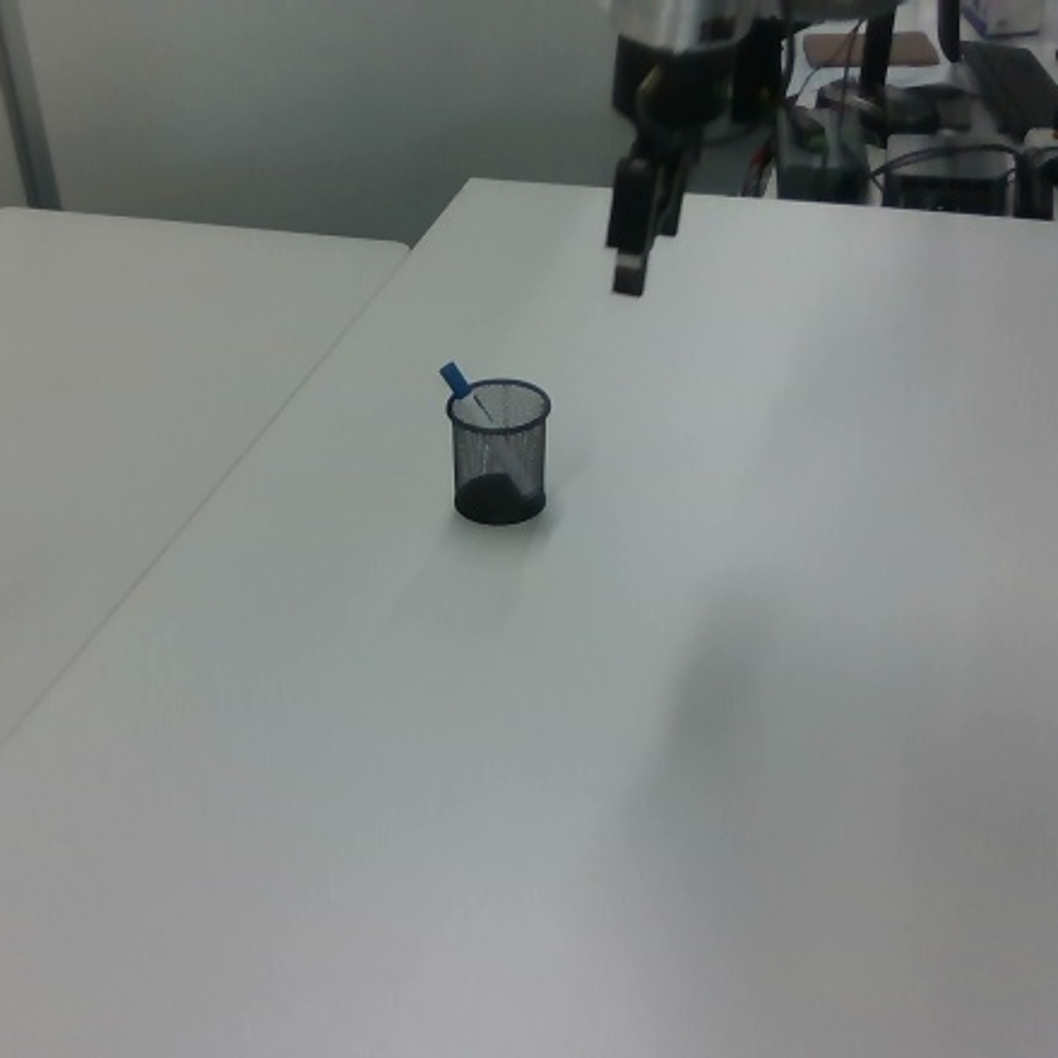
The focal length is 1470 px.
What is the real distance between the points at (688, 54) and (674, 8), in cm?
5.2
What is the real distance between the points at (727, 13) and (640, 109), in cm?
7.9
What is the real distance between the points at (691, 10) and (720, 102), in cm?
7.4
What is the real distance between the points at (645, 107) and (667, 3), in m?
0.070
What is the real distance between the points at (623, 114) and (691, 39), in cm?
7.1
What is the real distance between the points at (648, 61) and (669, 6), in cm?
4.1
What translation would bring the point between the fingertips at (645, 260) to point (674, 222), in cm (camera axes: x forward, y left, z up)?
2.0, -2.5, 3.2
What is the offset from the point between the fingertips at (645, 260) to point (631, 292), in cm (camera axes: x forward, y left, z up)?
-4.3, 1.7, -3.1
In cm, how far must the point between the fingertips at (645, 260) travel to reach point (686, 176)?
6.4
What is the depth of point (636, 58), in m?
0.921
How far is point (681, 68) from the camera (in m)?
0.910
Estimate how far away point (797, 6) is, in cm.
80.3
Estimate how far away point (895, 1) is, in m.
0.781
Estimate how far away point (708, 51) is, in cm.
93.2
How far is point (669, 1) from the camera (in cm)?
87.9
